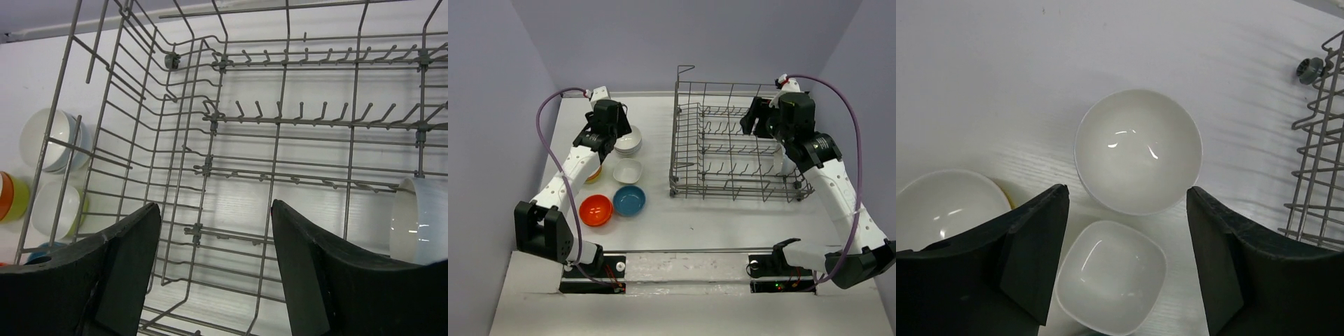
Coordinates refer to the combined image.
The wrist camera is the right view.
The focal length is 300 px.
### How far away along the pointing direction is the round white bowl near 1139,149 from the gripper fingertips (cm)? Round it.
14 cm

